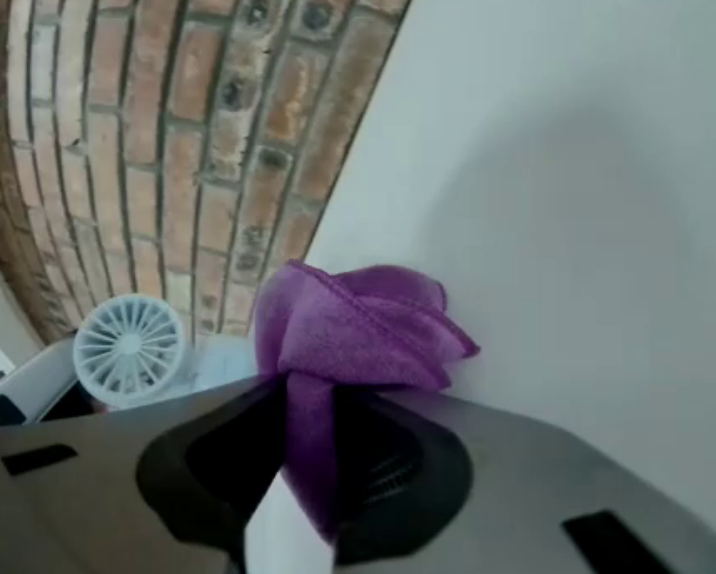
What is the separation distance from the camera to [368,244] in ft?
0.793

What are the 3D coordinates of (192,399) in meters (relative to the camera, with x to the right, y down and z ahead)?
(-0.054, 0.040, 0.072)

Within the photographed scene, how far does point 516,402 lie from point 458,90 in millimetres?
189

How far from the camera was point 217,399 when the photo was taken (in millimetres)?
76

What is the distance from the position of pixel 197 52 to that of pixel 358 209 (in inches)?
10.06

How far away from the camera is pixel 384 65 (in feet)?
0.740

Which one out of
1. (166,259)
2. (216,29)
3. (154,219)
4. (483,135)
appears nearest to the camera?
(483,135)

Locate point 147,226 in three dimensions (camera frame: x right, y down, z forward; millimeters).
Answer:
(-317, -85, 292)

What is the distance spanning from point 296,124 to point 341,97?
0.062m

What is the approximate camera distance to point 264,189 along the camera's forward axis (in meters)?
0.302

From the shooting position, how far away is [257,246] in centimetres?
36.6

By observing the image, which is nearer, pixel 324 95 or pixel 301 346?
pixel 301 346

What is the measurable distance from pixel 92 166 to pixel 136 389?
0.357 metres

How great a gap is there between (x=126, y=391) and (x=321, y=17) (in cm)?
35.3

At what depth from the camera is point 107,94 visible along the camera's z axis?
0.153 m

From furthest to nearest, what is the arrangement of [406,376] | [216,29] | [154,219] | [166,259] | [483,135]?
[166,259]
[154,219]
[216,29]
[483,135]
[406,376]

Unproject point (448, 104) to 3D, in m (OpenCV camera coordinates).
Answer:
(0.070, -0.127, 0.152)

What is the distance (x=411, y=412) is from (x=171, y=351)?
0.109m

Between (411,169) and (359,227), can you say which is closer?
(411,169)

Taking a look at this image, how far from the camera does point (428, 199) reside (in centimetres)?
17.4

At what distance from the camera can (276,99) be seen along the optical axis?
0.227 metres

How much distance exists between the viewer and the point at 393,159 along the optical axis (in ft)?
0.698
